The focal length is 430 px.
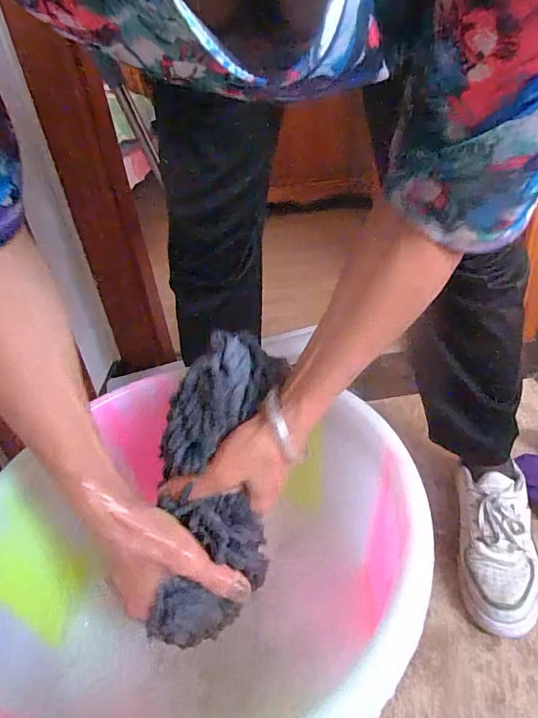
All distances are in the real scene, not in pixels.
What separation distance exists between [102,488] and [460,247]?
0.293 metres

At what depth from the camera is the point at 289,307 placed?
1401 mm

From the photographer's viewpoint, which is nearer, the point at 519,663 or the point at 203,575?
the point at 203,575

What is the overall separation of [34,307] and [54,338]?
25 millimetres

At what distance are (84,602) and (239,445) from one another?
21.5cm

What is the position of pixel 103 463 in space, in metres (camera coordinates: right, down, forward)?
(-0.117, 0.073, 0.316)

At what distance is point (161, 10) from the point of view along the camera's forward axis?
16.6 centimetres

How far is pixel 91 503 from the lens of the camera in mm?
303

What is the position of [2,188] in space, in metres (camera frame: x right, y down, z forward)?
(-0.164, -0.107, 0.265)

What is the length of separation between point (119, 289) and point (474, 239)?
2.176ft

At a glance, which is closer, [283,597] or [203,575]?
[203,575]

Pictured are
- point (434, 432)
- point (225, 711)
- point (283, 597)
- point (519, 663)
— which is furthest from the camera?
point (434, 432)

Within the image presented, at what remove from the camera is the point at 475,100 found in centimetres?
20.4

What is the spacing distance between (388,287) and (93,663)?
15.10 inches

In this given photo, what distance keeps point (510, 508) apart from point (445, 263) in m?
0.416

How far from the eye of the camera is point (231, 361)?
0.369 meters

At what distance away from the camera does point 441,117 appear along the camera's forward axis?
222 millimetres

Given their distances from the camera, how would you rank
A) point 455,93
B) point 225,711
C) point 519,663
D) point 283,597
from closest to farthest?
point 455,93
point 225,711
point 283,597
point 519,663

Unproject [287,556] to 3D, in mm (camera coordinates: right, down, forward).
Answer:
(19, 191, 432)

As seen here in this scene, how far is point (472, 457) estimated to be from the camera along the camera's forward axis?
59.1 centimetres

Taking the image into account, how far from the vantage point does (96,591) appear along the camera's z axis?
15.98 inches

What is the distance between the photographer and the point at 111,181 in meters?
0.740

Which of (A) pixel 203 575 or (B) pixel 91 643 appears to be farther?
(B) pixel 91 643
